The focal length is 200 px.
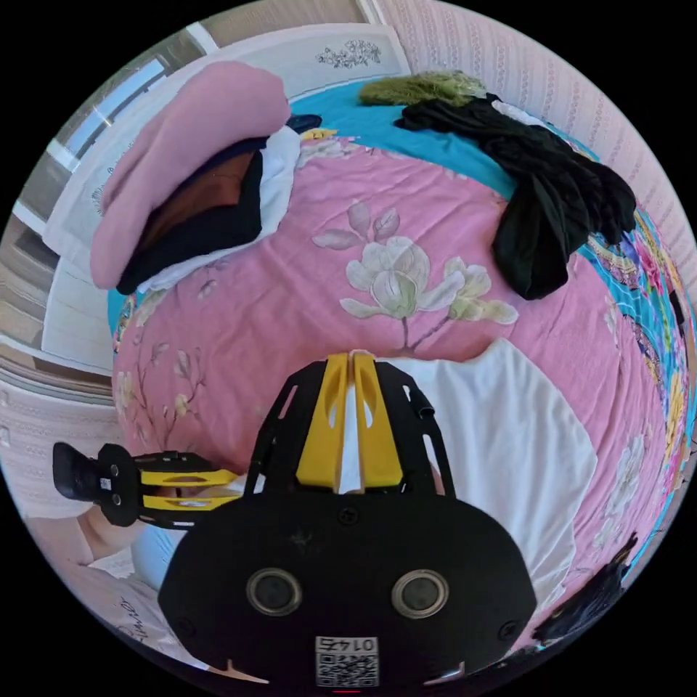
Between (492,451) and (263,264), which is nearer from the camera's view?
(492,451)

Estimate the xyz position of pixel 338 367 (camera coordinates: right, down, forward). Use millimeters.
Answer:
(-5, 7, 106)

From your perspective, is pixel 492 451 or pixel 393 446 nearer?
pixel 393 446

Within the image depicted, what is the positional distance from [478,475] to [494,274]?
6.42 inches

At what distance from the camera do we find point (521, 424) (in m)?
0.112

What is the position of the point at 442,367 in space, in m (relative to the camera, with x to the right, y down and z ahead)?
(0.067, 0.009, 0.136)

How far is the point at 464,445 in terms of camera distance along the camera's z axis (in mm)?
127

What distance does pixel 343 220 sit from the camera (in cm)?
18.2

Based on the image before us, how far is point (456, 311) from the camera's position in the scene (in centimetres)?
14.3

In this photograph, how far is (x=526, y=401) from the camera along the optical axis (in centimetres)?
11.4

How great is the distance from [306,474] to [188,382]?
214 millimetres

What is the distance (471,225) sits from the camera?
0.152 metres

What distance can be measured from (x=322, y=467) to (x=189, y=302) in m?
0.275

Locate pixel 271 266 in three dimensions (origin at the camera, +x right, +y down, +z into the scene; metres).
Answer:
(-0.080, -0.092, 0.192)

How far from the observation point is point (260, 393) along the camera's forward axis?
0.168 meters

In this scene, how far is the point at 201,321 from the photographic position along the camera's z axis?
0.200 meters

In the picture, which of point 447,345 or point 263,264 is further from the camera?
point 263,264

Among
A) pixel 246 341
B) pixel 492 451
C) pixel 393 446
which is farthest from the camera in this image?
pixel 246 341

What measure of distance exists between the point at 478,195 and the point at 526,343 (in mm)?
174

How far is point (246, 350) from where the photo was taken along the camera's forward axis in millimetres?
179

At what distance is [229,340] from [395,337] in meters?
0.159

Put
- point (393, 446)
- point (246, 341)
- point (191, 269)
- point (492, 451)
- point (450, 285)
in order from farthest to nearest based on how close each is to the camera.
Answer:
point (191, 269), point (246, 341), point (450, 285), point (492, 451), point (393, 446)

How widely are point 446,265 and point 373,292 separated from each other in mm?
68
